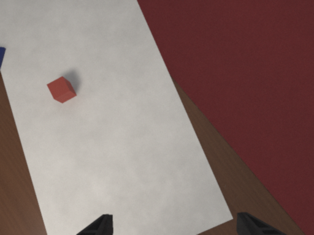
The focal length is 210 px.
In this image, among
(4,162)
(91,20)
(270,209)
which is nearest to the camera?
(270,209)

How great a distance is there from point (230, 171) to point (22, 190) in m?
0.351

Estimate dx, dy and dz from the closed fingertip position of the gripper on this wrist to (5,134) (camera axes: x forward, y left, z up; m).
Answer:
(0.246, 0.279, 0.029)

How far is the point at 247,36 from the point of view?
53.51 inches

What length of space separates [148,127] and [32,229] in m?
0.251

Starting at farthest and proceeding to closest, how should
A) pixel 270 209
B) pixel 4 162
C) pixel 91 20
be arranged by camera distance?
pixel 91 20 > pixel 4 162 > pixel 270 209

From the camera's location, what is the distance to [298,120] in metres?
1.257

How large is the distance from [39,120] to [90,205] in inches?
6.85

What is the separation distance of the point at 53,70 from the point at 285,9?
159.8cm

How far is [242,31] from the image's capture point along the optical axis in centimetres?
136.6

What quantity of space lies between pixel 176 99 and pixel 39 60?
0.267m

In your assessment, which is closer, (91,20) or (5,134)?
(5,134)

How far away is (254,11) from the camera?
1388mm

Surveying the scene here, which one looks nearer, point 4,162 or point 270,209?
point 270,209

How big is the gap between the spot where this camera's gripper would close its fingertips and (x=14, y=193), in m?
0.346

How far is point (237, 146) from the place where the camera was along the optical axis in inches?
48.80

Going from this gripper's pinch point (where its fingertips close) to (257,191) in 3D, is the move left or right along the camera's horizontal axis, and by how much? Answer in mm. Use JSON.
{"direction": "right", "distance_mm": 154}

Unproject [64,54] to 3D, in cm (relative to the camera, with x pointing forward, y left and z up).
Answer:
(38.6, 17.5, 11.9)

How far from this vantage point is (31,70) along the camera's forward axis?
15.04 inches

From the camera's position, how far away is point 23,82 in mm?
378

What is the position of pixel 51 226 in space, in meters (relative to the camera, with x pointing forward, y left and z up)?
(0.334, 0.172, -0.178)

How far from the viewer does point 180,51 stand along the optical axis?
1.352 metres

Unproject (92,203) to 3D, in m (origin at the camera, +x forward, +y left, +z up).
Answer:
(0.339, 0.106, -0.142)

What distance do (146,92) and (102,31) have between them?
14.9 cm

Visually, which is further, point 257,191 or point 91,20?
point 91,20

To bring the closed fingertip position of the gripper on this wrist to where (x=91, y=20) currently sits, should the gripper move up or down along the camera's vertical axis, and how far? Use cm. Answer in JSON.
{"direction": "up", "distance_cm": 24.7}

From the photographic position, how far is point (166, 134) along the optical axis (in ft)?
1.167
